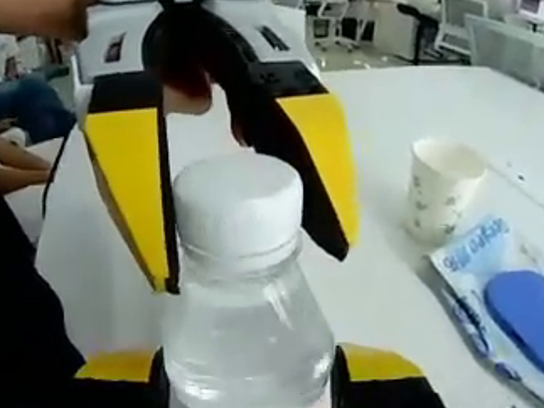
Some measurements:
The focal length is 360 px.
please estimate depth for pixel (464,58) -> ~243.7 centimetres
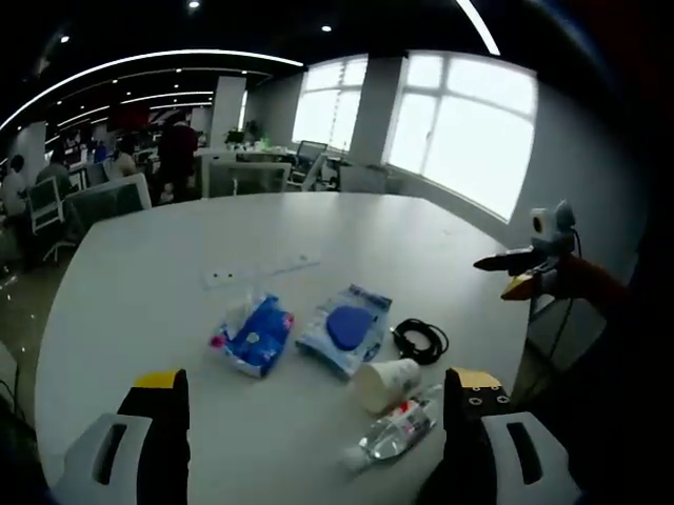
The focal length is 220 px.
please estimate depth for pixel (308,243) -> ~63.1 centimetres
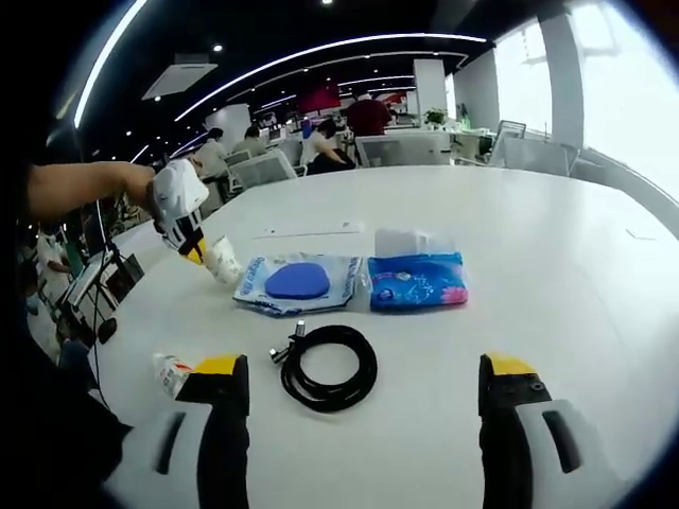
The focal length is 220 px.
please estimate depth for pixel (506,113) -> ~270.2 centimetres
